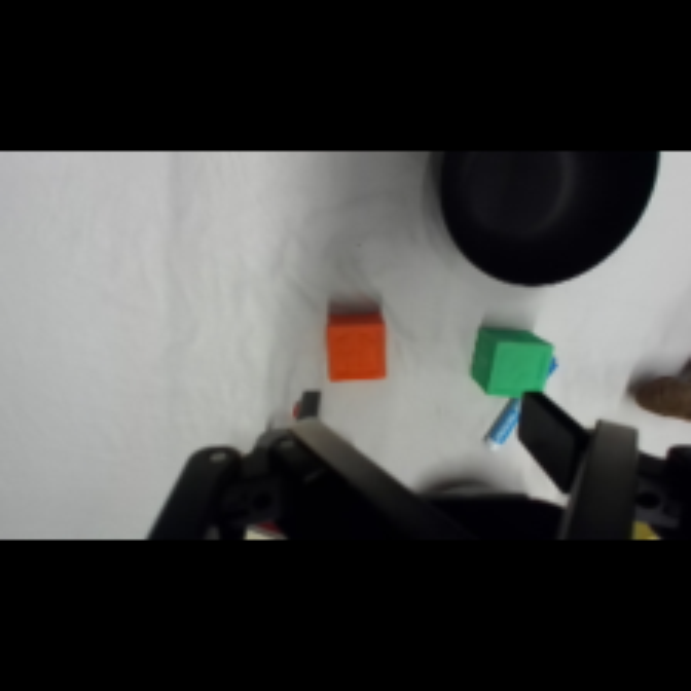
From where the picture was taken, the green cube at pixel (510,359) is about 361 mm away.
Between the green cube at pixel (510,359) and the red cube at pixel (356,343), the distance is 150 mm.
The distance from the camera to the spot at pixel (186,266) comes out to 377 mm.
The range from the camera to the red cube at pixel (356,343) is 355 mm.
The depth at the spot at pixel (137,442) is 437 mm.
